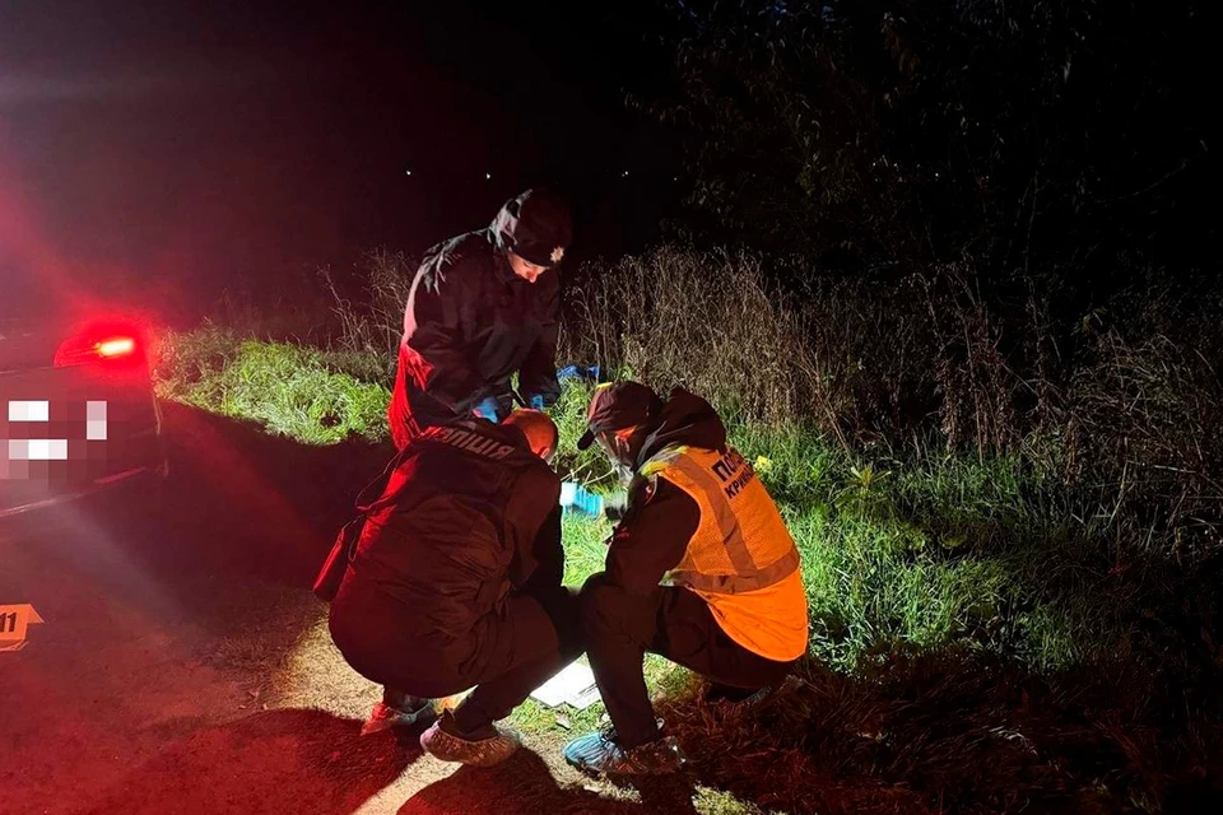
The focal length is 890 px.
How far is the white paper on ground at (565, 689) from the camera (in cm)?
334.0
